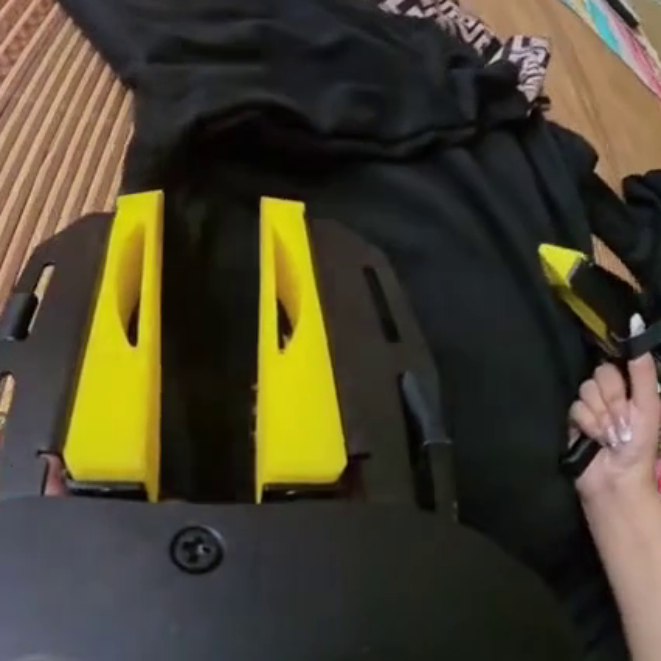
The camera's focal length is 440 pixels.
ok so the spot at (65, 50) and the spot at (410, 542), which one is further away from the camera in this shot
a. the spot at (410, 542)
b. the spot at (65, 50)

b

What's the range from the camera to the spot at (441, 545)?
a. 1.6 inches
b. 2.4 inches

b

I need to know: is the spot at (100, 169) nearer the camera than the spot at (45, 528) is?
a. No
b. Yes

a

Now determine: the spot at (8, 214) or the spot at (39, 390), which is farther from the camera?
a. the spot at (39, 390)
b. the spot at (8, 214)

b

